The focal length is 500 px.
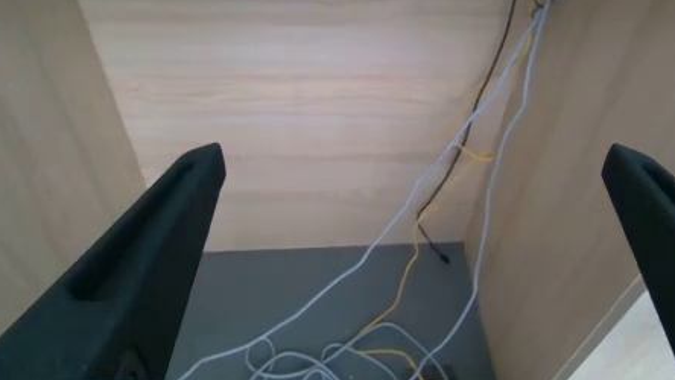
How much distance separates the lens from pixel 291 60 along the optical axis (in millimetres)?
837

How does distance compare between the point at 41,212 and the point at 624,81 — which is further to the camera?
the point at 41,212

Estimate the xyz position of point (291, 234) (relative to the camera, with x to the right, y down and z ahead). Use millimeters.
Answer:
(-108, 110, 1196)

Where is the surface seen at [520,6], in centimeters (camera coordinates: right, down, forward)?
(29.4, -29.3, 76.8)

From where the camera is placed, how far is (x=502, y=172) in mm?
969

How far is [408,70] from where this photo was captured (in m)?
0.863

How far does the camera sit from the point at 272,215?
113.9 cm

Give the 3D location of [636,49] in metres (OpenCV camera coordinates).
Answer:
(0.359, -0.169, 0.564)

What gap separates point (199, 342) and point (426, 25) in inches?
31.33

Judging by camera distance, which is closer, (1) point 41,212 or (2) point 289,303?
(1) point 41,212

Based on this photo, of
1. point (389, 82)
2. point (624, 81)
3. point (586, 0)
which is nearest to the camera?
point (624, 81)

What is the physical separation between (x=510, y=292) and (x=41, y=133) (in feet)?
2.701

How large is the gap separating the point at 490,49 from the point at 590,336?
487mm

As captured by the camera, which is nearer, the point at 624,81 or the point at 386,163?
the point at 624,81

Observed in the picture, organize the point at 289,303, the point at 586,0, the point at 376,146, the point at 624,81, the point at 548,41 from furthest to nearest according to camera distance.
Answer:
the point at 289,303, the point at 376,146, the point at 548,41, the point at 586,0, the point at 624,81

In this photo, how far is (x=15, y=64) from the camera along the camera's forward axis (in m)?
0.614

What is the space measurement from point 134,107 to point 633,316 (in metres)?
0.848

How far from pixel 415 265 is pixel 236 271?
42.4 cm

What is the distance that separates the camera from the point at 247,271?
3.900ft

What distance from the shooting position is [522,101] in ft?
2.834

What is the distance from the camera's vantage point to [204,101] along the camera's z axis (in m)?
0.894

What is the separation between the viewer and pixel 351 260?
3.939ft

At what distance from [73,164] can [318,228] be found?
573 mm
